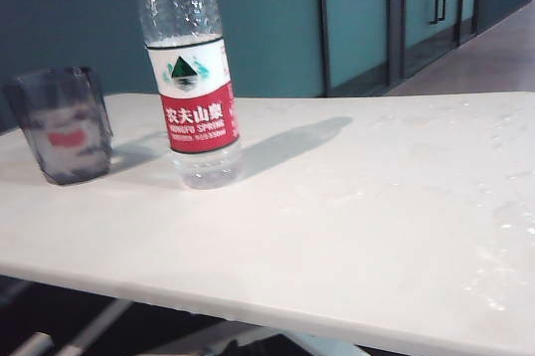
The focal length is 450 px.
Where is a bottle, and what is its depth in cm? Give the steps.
Location: (181, 25)
Opposite edges: (154, 72), (226, 58)
Apparent span = √((226 − 154)² + (72 − 58)²) = 73 px
True span ≈ 6.0 cm
Depth = focal length × true span / apparent span = 450 × 6.0 / 73 = 37.0 cm
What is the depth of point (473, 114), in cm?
55.6
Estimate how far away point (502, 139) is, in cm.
47.6
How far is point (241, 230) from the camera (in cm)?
35.3
